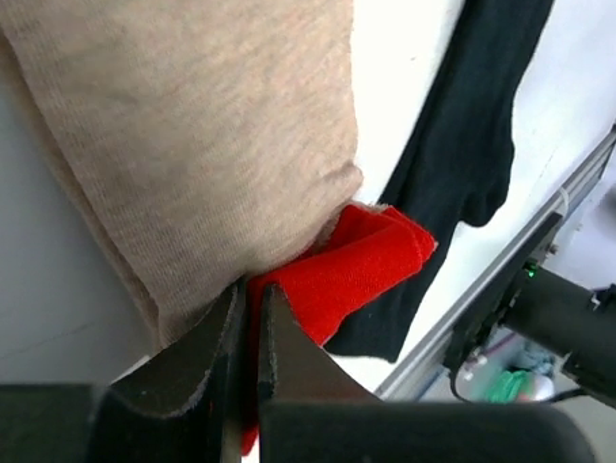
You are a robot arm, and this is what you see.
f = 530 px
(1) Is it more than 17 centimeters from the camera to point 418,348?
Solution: yes
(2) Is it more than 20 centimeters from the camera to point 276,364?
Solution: no
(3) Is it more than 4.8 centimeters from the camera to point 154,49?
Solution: yes
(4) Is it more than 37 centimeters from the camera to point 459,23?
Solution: no
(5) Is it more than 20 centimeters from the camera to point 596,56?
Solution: yes
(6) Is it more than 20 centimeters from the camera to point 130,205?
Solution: no
